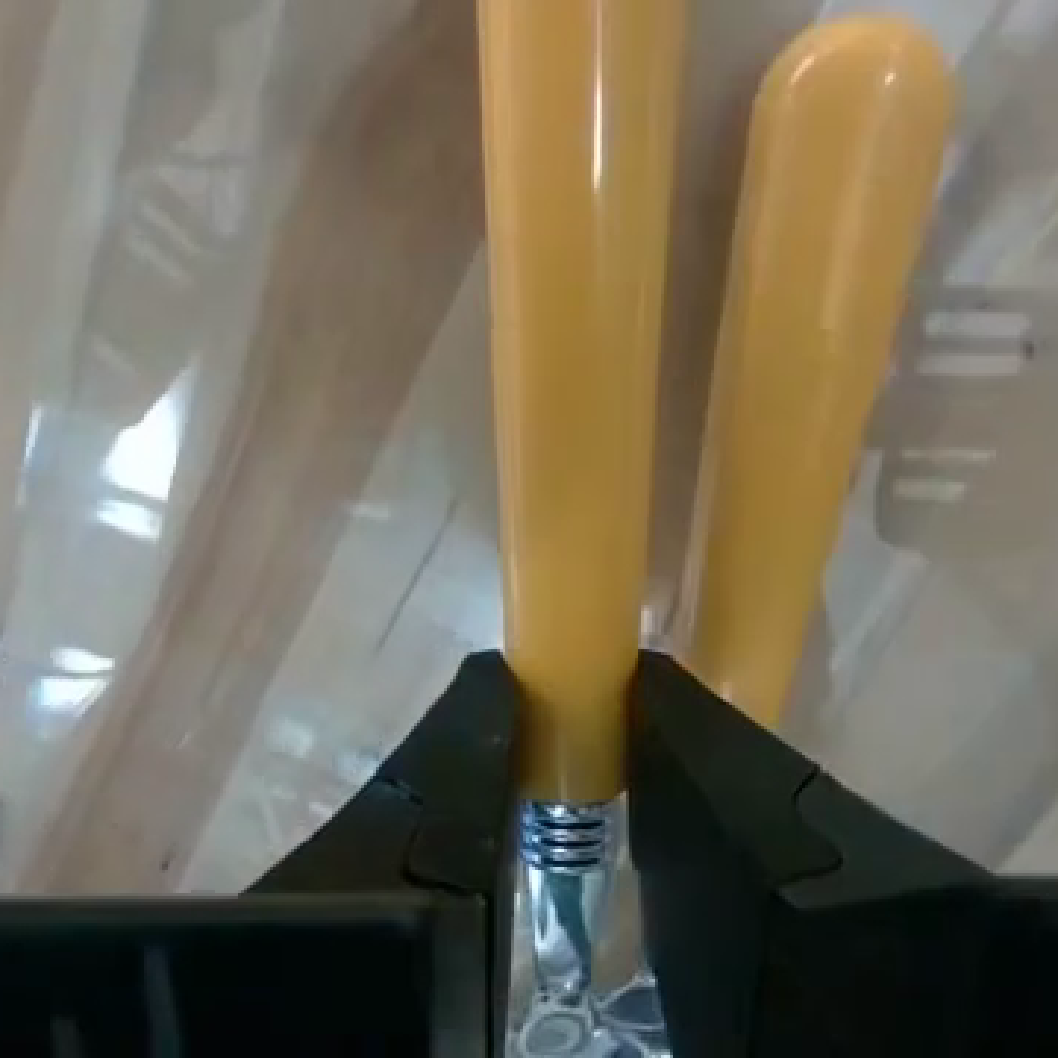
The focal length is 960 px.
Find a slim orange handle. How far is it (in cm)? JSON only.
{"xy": [847, 136], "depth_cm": 9.0}
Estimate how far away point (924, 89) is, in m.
0.089
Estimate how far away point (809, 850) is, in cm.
6.3
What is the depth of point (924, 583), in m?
0.118
